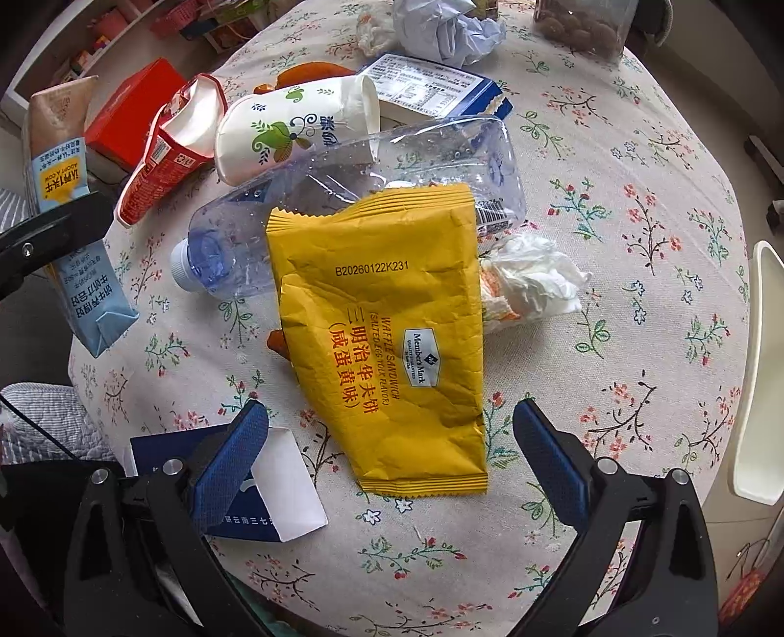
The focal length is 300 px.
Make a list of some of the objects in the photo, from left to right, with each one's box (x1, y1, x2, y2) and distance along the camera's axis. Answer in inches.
1. blue and white box: [126, 425, 327, 542]; 4.2 in
2. clear plastic container: [171, 116, 526, 299]; 5.0 in
3. white paper cup: [215, 75, 380, 186]; 4.6 in
4. yellow snack wrapper: [267, 185, 488, 497]; 4.1 in
5. blue and white box: [360, 53, 513, 124]; 5.7 in
6. crumpled white tissue: [480, 232, 592, 333]; 3.8 in

